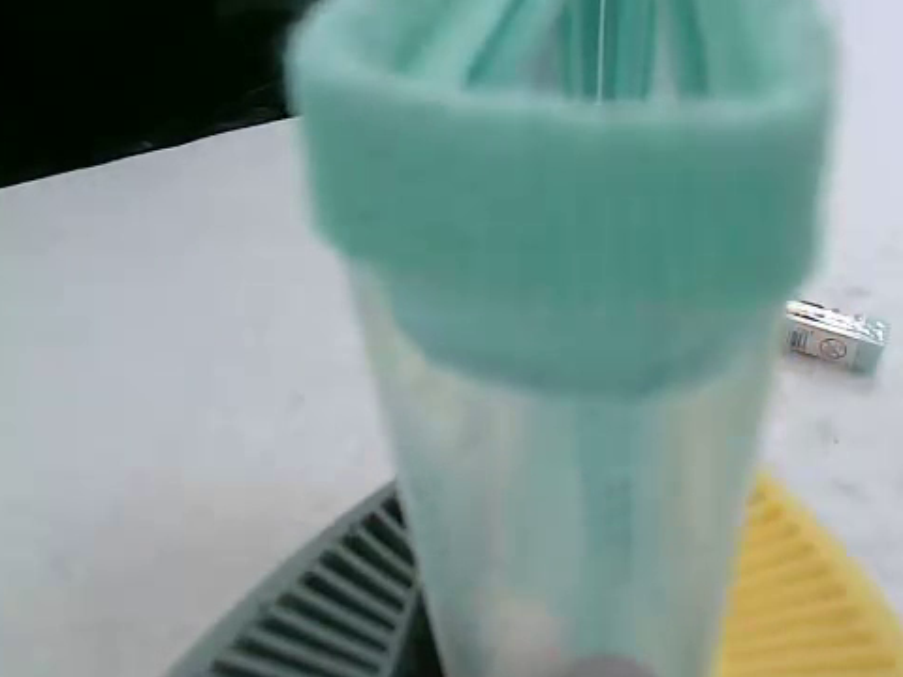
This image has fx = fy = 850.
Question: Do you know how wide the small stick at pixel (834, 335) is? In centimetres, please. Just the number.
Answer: 2.0

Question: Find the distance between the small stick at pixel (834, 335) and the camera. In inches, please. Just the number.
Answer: 12.6

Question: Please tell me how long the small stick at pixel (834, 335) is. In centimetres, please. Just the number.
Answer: 3.7

